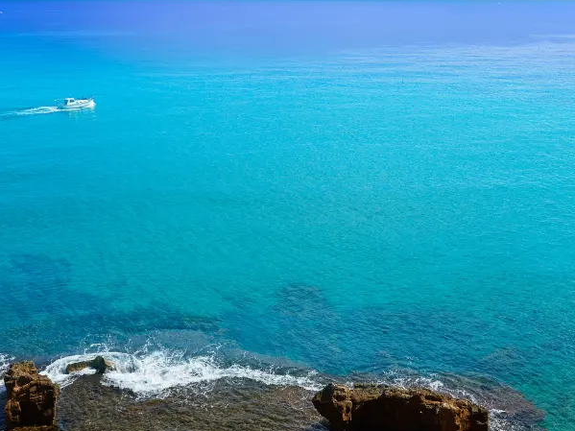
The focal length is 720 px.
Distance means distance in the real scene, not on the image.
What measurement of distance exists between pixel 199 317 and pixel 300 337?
6073 millimetres

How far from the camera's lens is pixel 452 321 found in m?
37.1

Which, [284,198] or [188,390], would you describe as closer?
[188,390]

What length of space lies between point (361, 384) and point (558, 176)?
40.0m

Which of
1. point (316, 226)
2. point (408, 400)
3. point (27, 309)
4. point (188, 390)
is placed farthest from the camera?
point (316, 226)

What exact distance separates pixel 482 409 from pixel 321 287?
17.1 meters

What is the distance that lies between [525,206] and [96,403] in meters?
37.7

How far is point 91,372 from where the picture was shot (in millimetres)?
32750

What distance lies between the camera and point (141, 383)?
3199 centimetres

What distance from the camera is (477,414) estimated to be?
25.9 m

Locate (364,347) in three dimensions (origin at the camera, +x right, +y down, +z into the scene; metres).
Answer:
(3.73, 6.38, 34.82)

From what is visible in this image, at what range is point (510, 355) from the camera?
110 feet

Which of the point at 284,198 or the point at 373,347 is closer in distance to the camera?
the point at 373,347

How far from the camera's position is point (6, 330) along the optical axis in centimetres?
3760

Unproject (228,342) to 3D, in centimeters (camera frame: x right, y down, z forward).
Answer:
(-288, 629, 3602)

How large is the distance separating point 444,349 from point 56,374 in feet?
58.7

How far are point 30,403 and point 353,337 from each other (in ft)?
49.7

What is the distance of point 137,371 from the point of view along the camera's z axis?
33032mm

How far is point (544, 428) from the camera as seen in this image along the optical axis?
27.8 metres

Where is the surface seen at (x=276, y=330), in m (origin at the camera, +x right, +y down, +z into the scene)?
(-0.52, 5.90, 37.07)

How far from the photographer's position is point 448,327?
36325mm

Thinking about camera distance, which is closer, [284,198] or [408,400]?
[408,400]

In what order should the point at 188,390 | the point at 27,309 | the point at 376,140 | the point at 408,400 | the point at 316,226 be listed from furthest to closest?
the point at 376,140
the point at 316,226
the point at 27,309
the point at 188,390
the point at 408,400
